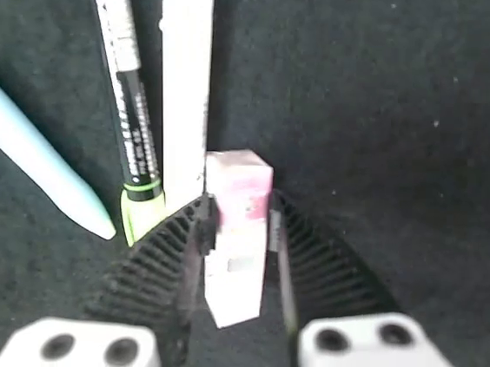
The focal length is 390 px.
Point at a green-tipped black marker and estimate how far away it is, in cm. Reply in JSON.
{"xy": [130, 116], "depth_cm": 11.2}
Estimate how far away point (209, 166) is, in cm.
11.9
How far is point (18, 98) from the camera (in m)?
0.116
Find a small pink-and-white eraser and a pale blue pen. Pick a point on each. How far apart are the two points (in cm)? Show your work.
Small pink-and-white eraser: pixel (239, 183), depth ≈ 11.5 cm
Pale blue pen: pixel (33, 160), depth ≈ 11.7 cm
Difference across the image ≈ 6.2 cm
Depth difference = 11.7 - 11.5 = 0.2 cm
Straight-line distance = √(difference across the image² + depth difference²) = √(6.2² + 0.2²) = 6.2 cm
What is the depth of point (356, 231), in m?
0.133
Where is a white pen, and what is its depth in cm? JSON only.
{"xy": [188, 64], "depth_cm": 10.4}
